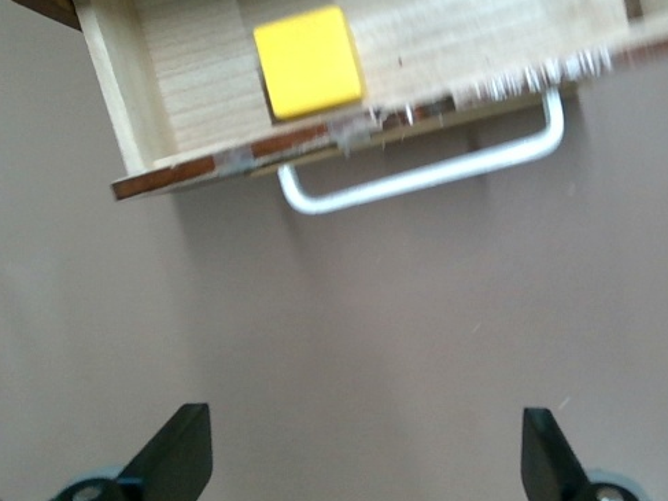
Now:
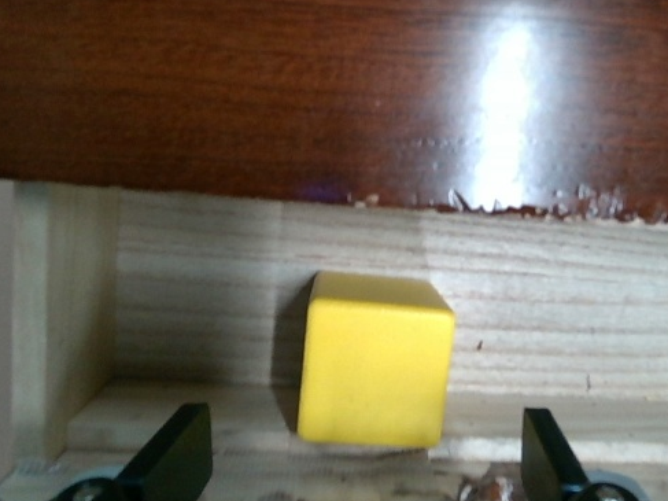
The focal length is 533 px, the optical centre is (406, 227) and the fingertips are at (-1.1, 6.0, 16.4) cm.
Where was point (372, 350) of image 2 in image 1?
[297, 46]
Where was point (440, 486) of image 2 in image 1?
[368, 113]
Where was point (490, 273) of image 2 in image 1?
[388, 10]
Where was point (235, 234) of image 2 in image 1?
[220, 44]
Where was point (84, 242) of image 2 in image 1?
[130, 59]
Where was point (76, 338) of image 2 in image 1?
[145, 113]
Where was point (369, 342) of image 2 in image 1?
[293, 42]
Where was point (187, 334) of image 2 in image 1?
[214, 118]
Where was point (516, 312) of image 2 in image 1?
[416, 30]
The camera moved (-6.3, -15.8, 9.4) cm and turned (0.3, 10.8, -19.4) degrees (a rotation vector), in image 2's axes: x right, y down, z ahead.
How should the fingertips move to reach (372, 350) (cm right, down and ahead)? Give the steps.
Same point in image 1: (297, 46)
Lens distortion: small
With the camera's turn undone = (297, 46) rotated by (-0.3, -10.8, 19.4) degrees = (260, -4)
Disparity in y = -4 − 350 = -354 px
Pixels from centre = -4 − 227 = -231 px
Depth = (focal length × move down − pixels from centre × move ahead) ÷ disparity = (533 × (-15.8) − (-231) × 9.4) ÷ (-354) = (-8421.4 − (-2171.4)) ÷ (-354) = -6250 ÷ (-354) = 17.7 cm
Right of the camera = (x − centre x) × depth ÷ focal length = (372 − 406) × 17.7 ÷ 533 = -1.1 cm
Down from the camera = (y − centre y) × depth ÷ focal length = (350 − 227) × 17.7 ÷ 533 = 4.1 cm
From the fingertips = (right, down, depth) − fingertips = (-1.1, 4.1, 17.7) − (-1.1, 6.0, 16.4) = (0.0, -1.9, 1.3) cm
Between the fingers? no
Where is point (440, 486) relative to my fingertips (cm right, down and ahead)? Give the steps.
Same point in image 1: (368, 113)
Lens distortion: small
With the camera's turn undone = (368, 113) rotated by (-0.3, -10.8, 19.4) degrees = (308, 90)
Disparity in y = 90 − 486 = -396 px
Pixels from centre = 90 − 227 = -137 px
Depth = (focal length × move down − pixels from centre × move ahead) ÷ disparity = (533 × (-15.8) − (-137) × 9.4) ÷ (-396) = (-8421.4 − (-1287.8)) ÷ (-396) = -7133.6 ÷ (-396) = 18.0 cm
Right of the camera = (x − centre x) × depth ÷ focal length = (440 − 406) × 18.0 ÷ 533 = 1.1 cm
Down from the camera = (y − centre y) × depth ÷ focal length = (486 − 227) × 18.0 ÷ 533 = 8.7 cm
From the fingertips = (right, down, depth) − fingertips = (1.1, 8.7, 18.0) − (-1.1, 6.0, 16.4) = (2.2, 2.7, 1.6) cm
Between the fingers? no
